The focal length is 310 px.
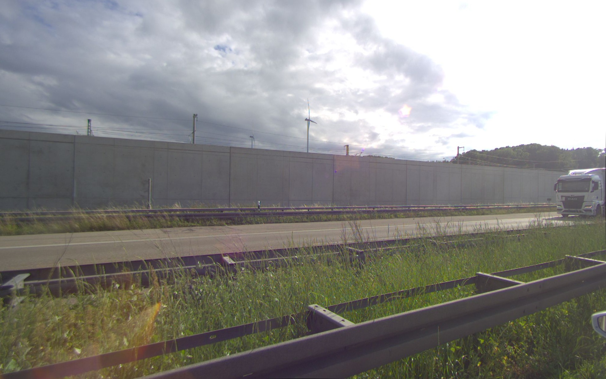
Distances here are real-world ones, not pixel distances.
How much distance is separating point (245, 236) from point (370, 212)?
48.7 feet

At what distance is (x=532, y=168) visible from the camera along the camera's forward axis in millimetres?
49546

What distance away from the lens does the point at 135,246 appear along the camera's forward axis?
9.03 m

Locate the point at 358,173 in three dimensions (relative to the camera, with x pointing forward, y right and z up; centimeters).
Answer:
(3134, 538, 177)

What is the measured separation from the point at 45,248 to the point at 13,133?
14.4 metres

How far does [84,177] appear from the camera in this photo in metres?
19.9

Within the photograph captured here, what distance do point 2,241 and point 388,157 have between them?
3043 centimetres

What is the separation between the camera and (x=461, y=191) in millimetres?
40101

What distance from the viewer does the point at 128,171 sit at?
21.1 meters

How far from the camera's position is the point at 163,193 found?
22.2 metres

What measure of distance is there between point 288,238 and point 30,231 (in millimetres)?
11755

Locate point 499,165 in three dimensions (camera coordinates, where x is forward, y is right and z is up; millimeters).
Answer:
(44745, 27923, 3710)

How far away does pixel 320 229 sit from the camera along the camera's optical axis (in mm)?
14293

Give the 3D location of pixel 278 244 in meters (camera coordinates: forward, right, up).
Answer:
(9.69, -0.84, -1.58)

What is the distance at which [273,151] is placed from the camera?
26.6m

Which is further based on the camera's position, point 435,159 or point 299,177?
point 435,159

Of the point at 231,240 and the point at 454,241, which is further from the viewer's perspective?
the point at 231,240

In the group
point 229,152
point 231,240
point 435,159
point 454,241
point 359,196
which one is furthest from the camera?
point 435,159

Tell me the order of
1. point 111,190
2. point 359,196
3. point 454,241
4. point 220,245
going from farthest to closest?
point 359,196
point 111,190
point 220,245
point 454,241

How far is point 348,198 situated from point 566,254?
26650 mm

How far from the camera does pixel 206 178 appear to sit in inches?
933

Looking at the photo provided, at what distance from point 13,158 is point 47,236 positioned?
413 inches

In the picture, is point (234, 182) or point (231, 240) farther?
point (234, 182)
